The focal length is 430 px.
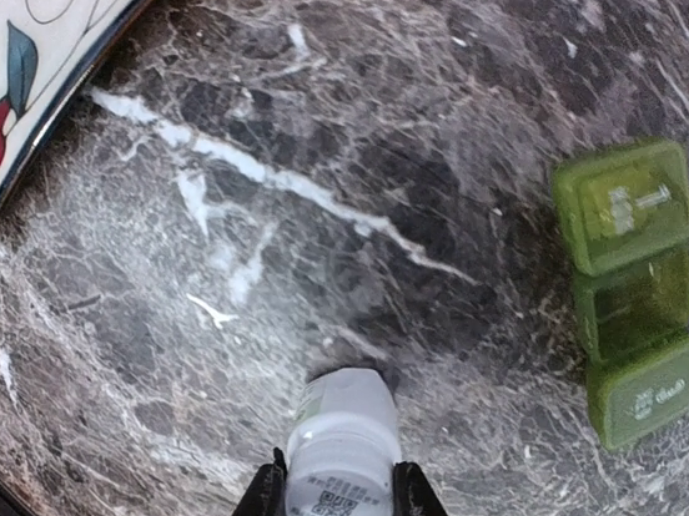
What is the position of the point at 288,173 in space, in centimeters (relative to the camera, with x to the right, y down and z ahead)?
(-1.6, -2.4, 11.9)

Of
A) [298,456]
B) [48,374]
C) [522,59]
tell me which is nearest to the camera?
[298,456]

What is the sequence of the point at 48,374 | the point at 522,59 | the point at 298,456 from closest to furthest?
the point at 298,456, the point at 522,59, the point at 48,374

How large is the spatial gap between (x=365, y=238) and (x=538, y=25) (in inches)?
3.29

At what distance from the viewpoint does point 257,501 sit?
7.2 centimetres

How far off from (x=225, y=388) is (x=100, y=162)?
0.280 feet

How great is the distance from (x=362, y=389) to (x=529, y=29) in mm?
115

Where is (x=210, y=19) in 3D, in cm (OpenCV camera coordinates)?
(-4.0, -7.1, 11.0)

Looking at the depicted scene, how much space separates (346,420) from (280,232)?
0.184 feet

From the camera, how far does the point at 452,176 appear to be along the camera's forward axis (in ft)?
0.383

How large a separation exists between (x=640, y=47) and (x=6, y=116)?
0.679 ft

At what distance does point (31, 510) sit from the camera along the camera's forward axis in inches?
6.33

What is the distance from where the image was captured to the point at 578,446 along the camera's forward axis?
13.3 cm

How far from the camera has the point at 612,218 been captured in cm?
9.2

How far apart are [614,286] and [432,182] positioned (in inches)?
2.46

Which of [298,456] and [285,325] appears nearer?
[298,456]

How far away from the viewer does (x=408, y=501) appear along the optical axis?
0.241ft

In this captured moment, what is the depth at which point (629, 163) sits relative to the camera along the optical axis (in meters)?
0.089

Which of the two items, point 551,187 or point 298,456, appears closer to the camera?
point 298,456

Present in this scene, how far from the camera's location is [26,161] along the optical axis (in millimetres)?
103

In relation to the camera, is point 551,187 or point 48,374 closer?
point 551,187

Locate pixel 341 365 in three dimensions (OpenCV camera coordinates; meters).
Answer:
(-0.001, 0.034, 0.130)

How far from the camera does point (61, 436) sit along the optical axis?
0.146 metres
